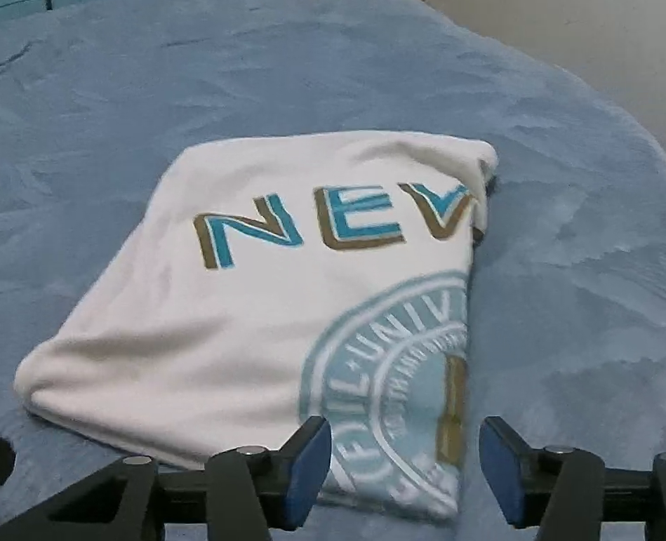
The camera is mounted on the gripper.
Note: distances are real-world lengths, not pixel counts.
So how far is point (363, 377) from point (470, 415)? Round it.
5 cm.
Work out which of point (421, 245) and point (361, 134) is closer to the camera.
a: point (361, 134) b: point (421, 245)
b
Compared with point (215, 177), is point (100, 291) farther from the camera?
a: Yes b: No
b
Estimate depth: point (470, 415).
a: 23 cm b: 40 cm
a
I'd like the distance from the camera to point (281, 405).
a: 5 cm b: 23 cm c: 11 cm d: 2 cm
b
what is distance of point (363, 377) to the camera
a: 24 cm b: 50 cm
a
Based on this photo, what's the distance between point (281, 405) and point (361, 134)?
a: 25 cm b: 44 cm
a
In the actual world, point (421, 245) is how far from point (215, 177)?
a: 17 cm b: 24 cm c: 12 cm
a
